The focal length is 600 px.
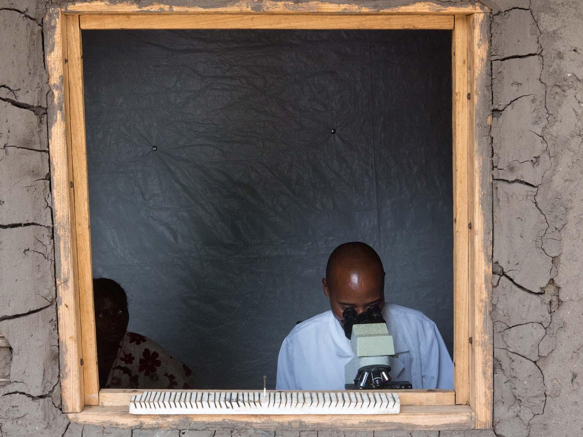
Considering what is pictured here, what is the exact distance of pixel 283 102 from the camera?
4.37 m

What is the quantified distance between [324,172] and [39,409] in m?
2.99

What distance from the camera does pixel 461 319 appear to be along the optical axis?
1.90 m

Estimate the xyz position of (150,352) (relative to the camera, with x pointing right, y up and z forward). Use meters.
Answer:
(-0.82, -0.78, 3.49)

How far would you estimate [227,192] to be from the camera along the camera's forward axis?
4.45m

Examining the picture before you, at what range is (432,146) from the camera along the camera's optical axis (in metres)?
4.51

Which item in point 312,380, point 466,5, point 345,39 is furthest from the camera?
point 345,39

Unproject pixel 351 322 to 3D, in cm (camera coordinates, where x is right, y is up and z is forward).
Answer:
(24, -42, 245)

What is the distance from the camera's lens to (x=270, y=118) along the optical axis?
4371 millimetres

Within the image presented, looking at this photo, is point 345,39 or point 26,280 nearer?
point 26,280

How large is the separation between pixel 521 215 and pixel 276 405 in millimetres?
930

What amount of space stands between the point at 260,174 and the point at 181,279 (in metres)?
1.00

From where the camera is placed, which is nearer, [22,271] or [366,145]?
[22,271]

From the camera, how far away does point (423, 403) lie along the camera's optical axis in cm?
192

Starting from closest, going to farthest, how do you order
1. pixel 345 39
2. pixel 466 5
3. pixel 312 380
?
pixel 466 5
pixel 312 380
pixel 345 39

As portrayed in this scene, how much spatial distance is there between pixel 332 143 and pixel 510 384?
2.81 meters

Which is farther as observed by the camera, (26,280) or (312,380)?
(312,380)

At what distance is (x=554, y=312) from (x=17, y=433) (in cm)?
167

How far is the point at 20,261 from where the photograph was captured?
180cm

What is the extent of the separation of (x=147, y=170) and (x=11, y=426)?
110 inches

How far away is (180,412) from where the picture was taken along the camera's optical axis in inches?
72.3

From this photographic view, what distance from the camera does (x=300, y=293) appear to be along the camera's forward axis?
4.64 metres

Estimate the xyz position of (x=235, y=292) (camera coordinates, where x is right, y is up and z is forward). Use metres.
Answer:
(-0.43, -0.57, 4.61)
